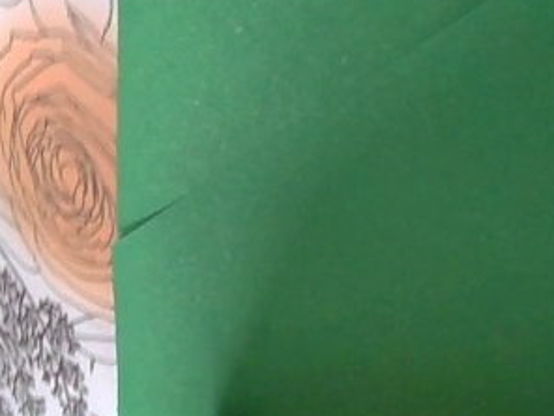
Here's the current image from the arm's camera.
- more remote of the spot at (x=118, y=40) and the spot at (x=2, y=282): The spot at (x=2, y=282)
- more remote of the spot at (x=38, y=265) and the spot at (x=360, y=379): The spot at (x=38, y=265)
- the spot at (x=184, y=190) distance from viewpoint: 8 cm
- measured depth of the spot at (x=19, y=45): 9 cm
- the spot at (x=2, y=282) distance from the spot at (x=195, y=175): 6 cm
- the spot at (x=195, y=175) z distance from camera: 8 cm
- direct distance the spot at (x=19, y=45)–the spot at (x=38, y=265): 3 cm
